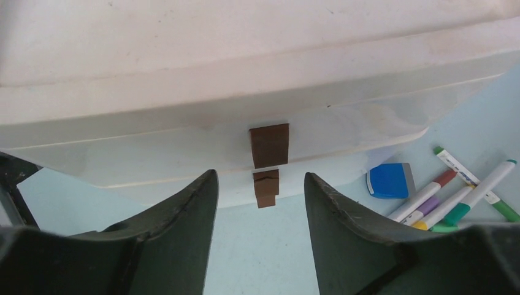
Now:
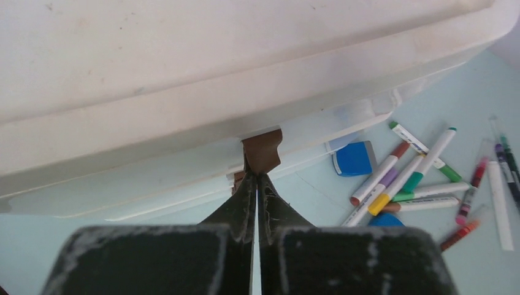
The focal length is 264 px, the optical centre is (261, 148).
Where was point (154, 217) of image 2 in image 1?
hidden
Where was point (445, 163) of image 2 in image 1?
[500, 199]
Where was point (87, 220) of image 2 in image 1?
[129, 206]
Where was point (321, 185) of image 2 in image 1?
hidden
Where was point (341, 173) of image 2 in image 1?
[374, 193]
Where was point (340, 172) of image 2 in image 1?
[373, 192]
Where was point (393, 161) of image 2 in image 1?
[435, 188]
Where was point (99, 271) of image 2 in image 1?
on the gripper
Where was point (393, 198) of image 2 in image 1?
[431, 228]
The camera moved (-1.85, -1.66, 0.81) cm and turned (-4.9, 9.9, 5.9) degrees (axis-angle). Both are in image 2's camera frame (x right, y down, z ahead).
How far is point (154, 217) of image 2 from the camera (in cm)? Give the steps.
Match in image 1: hidden, so can't triangulate
Estimated depth ≈ 30.3 cm
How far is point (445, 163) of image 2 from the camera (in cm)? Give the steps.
Match in image 1: (500, 199)
Lens distortion: small
Corrected for the turn = (500, 199) rotated by (4.9, -9.9, -5.9) degrees = (428, 152)
Disparity in x = 428 - 445 = -17 px
Pixels from centre = 428 - 261 = 167 px
Depth = (focal length × move right - pixels from centre × move ahead) / disparity = (264 × (-1.85) - 167 × 0.81) / (-17) = (-488.4 - 135.27) / (-17) = -623.67 / (-17) = 36.7 cm
